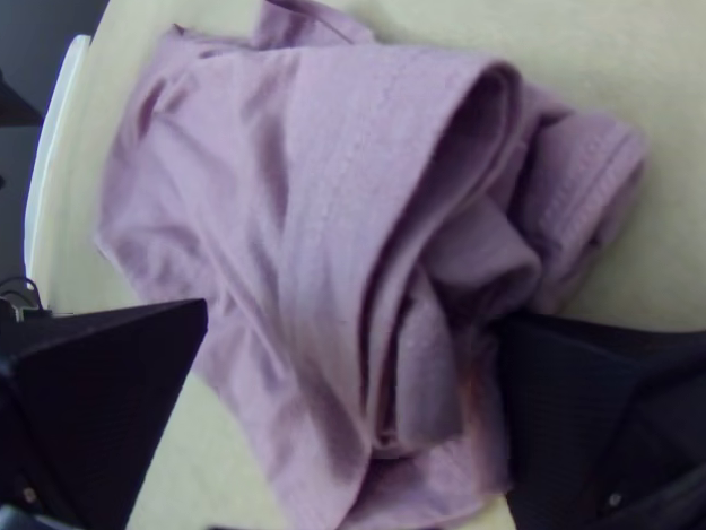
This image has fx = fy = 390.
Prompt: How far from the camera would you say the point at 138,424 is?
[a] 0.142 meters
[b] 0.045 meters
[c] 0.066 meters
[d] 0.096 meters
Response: c

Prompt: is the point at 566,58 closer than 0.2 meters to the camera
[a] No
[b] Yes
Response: b

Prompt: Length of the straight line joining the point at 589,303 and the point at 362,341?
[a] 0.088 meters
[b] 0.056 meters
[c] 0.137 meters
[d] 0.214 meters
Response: b

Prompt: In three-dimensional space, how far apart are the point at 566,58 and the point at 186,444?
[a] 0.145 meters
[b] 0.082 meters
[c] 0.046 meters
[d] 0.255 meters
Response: d

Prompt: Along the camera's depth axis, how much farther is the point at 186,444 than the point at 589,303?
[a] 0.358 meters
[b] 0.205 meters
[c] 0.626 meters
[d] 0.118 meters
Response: d

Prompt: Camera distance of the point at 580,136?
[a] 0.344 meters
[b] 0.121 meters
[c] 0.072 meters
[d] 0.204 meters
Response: c

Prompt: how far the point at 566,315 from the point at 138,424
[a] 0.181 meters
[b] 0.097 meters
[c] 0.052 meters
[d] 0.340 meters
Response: b

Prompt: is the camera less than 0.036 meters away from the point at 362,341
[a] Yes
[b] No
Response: b

